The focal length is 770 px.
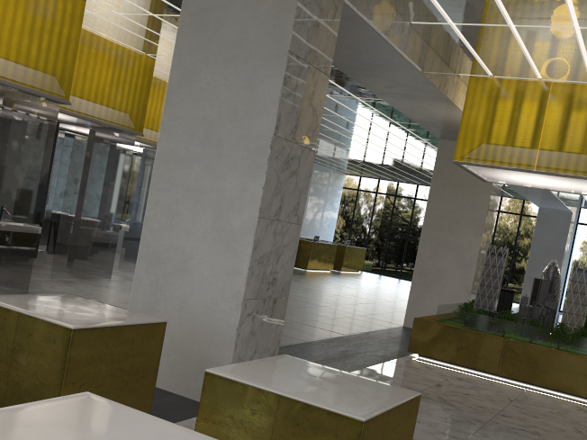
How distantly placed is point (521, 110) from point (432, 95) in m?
1.68

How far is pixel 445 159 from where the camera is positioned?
22405 millimetres

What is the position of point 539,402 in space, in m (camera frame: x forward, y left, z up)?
(14.42, -4.27, -3.25)

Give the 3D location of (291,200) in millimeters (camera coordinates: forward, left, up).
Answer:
(9997, 48, 251)

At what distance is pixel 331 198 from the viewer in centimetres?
4905

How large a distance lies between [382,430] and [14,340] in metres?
3.30

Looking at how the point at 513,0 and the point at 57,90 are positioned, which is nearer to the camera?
the point at 513,0

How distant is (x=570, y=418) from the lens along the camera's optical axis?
13.5m

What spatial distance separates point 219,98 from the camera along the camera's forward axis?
31.3 feet

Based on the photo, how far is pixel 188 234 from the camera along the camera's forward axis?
9564 mm

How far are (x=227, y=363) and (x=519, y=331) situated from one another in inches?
347

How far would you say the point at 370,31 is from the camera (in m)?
11.8

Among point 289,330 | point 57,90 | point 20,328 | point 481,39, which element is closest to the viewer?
point 20,328

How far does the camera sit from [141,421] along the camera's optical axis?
417cm

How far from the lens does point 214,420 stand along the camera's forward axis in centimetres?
581

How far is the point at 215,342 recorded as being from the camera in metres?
9.31

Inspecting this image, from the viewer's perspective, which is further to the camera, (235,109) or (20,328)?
(235,109)

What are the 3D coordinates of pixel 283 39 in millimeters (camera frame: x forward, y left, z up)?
(9247, 136, 2140)

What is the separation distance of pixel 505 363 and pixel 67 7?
36.1ft

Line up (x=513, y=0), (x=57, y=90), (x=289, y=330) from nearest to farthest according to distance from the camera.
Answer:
1. (x=513, y=0)
2. (x=57, y=90)
3. (x=289, y=330)

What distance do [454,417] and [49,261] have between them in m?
13.3

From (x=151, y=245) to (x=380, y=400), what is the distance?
180 inches

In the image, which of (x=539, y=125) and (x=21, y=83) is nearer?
(x=21, y=83)
